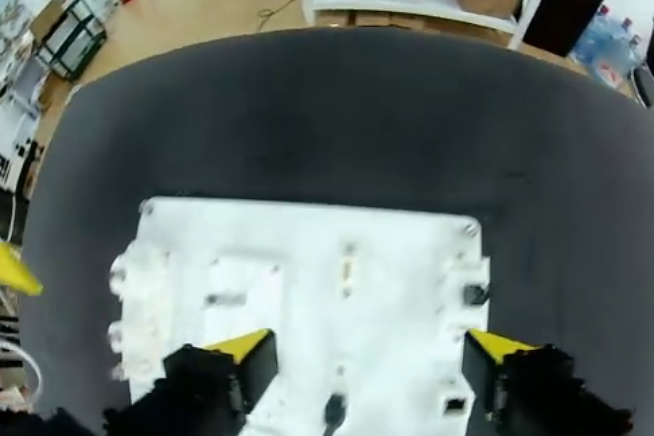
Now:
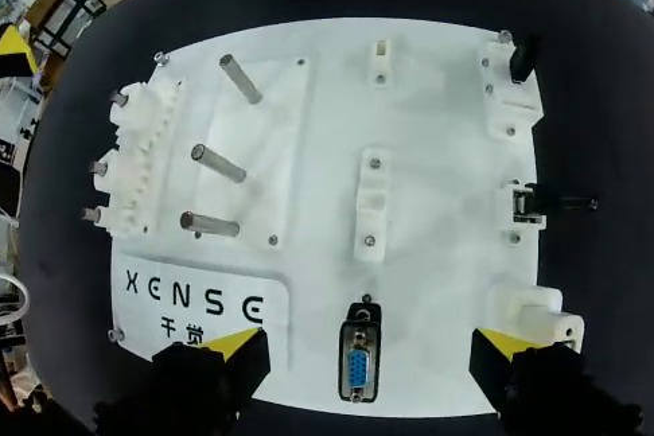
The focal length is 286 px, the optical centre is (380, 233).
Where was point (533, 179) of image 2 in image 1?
hidden
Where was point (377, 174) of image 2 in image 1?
[341, 378]
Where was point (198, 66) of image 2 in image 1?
[183, 235]
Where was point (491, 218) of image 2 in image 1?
[431, 407]
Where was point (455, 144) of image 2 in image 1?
[405, 354]
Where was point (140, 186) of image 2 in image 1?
[150, 348]
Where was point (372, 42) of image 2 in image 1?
[340, 247]
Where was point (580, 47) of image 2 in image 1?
[550, 207]
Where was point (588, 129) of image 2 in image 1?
[535, 310]
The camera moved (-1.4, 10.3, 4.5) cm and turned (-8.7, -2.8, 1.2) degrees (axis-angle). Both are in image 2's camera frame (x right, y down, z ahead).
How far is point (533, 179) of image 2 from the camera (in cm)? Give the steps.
In image 1: hidden, so can't triangulate
Depth ≈ 14.3 cm
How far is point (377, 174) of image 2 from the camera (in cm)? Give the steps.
In image 1: (341, 378)
Lens distortion: too large to triangulate
Depth ≈ 14.7 cm
